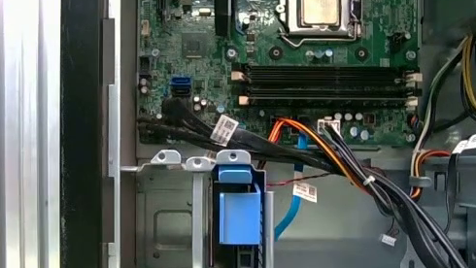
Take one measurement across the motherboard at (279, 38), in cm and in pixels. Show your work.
Actual size ≈ 24.4 cm
Edges: (139, 38), (418, 38)
Apparent size = 418 − 139 = 279 px
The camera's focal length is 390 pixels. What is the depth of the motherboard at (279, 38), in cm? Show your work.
Depth = focal length × actual size / apparent size = 390 × 24.4 / 279 = 34.1 cm
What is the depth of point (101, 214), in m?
0.18
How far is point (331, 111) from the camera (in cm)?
33.0
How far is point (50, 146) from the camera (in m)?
0.35
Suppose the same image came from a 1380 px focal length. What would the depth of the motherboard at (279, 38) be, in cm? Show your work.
Depth = focal length × actual size / apparent size = 1380 × 24.4 / 279 = 120.7 cm
